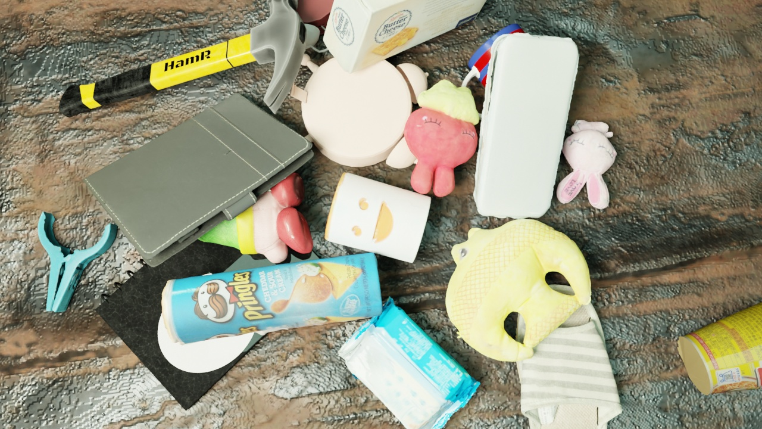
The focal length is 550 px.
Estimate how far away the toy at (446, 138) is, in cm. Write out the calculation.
Edge pixels: (465, 87), (416, 192)
True size ≈ 13.3 cm
Apparent size = √((465 − 416)² + (192 − 87)²) = 116 px
Distance from the camera = focal length × true size ÷ apparent size = 550 × 13.3 ÷ 116 = 63.1 cm
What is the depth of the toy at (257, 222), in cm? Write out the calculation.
Edge pixels: (199, 239), (297, 173)
True size ≈ 13.2 cm
Apparent size = √((297 − 199)² + (239 − 173)²) = 118 px
Distance from the camera = focal length × true size ÷ apparent size = 550 × 13.2 ÷ 118 = 61.5 cm
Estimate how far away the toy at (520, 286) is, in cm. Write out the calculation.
Edge pixels: (446, 291), (590, 291)
True size ≈ 16.6 cm
Apparent size = 590 − 446 = 144 px
Distance from the camera = focal length × true size ÷ apparent size = 550 × 16.6 ÷ 144 = 63.4 cm
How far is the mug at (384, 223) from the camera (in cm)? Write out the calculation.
Edge pixels: (330, 204), (424, 232)
True size ≈ 11.3 cm
Apparent size = √((424 − 330)² + (232 − 204)²) = 98 px
Distance from the camera = focal length × true size ÷ apparent size = 550 × 11.3 ÷ 98 = 63.4 cm
